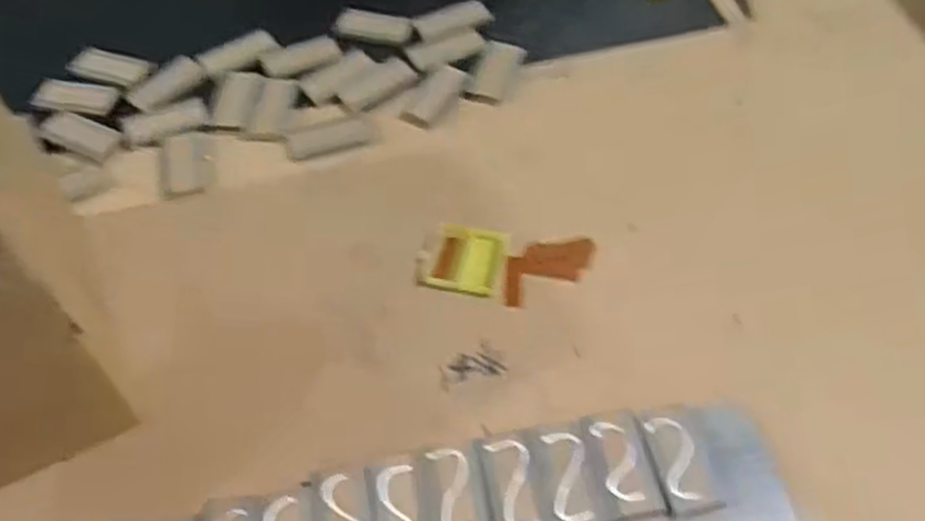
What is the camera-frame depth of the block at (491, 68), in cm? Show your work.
Edge pixels: (506, 43), (483, 101)
Actual span across the line of sight: about 6.8 cm
Apparent span = sqrt((506 - 483)^2 + (101 - 43)^2) = 62 px
Focal length: about 800 px
Distance from the camera = focal length * actual span / apparent span = 800 * 6.8 / 62 = 87.7 cm
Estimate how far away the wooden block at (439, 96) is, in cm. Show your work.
Edge pixels: (456, 68), (410, 123)
Actual span across the line of sight: about 7.6 cm
Apparent span = sqrt((456 - 410)^2 + (123 - 68)^2) = 72 px
Distance from the camera = focal length * actual span / apparent span = 800 * 7.6 / 72 = 84.4 cm
